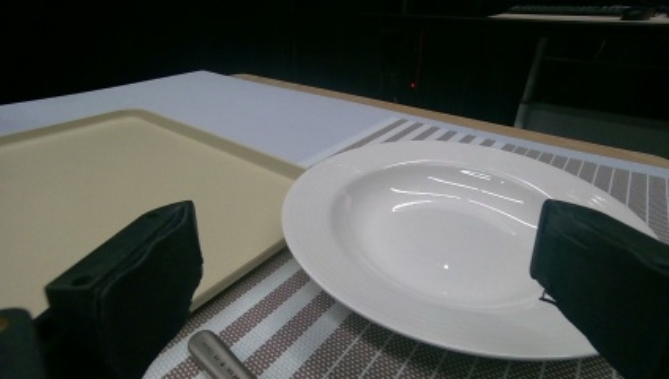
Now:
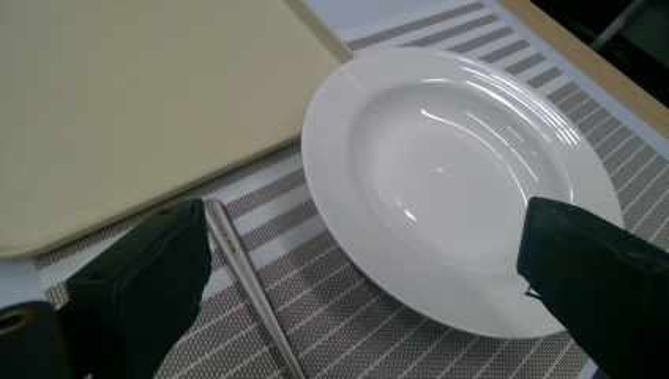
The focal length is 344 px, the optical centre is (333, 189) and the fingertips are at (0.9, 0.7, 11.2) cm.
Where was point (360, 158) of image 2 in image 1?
[349, 241]
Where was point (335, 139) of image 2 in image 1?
[317, 226]
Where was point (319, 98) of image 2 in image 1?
[289, 198]
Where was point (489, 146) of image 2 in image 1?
[465, 199]
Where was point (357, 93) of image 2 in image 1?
[326, 188]
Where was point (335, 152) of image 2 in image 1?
[321, 236]
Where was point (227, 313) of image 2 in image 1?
out of view
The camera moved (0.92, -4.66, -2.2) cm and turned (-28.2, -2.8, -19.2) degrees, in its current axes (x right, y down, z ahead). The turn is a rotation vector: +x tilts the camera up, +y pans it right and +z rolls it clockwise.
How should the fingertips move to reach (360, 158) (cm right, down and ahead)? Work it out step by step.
Match in image 1: (349, 241)
Lens distortion: small
With the camera's turn undone = (349, 241) rotated by (28.2, 2.8, 19.2) degrees = (378, 75)
Shift in y = 75 - 158 = -83 px
Pixels from centre = 75 - 189 = -114 px
Depth = (focal length · move down - pixels from centre · move ahead) / shift = (344 · (-4.66) - (-114) · (-2.2)) / (-83) = (-1603.04 - 250.8) / (-83) = -1853.84 / (-83) = 22.3 cm
Right of the camera = (x - centre x) · depth / focal length = (360 - 333) · 22.3 / 344 = 1.8 cm
Down from the camera = (y - centre y) · depth / focal length = (158 - 189) · 22.3 / 344 = -2.0 cm
Offset = (right, down, depth) - fingertips = (1.8, -2.0, 22.3) - (0.9, 0.7, 11.2) = (0.9, -2.7, 11.1) cm
Would the fingertips close on that exact spot? no
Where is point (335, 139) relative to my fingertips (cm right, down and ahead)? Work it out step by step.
Match in image 1: (317, 226)
Lens distortion: small
With the camera's turn undone = (317, 226) rotated by (28.2, 2.8, 19.2) degrees = (351, 48)
Shift in y = 48 - 139 = -91 px
Pixels from centre = 48 - 189 = -141 px
Depth = (focal length · move down - pixels from centre · move ahead) / shift = (344 · (-4.66) - (-141) · (-2.2)) / (-91) = (-1603.04 - 310.2) / (-91) = -1913.24 / (-91) = 21.0 cm
Right of the camera = (x - centre x) · depth / focal length = (335 - 333) · 21.0 / 344 = 0.1 cm
Down from the camera = (y - centre y) · depth / focal length = (139 - 189) · 21.0 / 344 = -3.1 cm
Offset = (right, down, depth) - fingertips = (0.1, -3.1, 21.0) - (0.9, 0.7, 11.2) = (-0.8, -3.8, 9.8) cm
Would the fingertips close on that exact spot? no
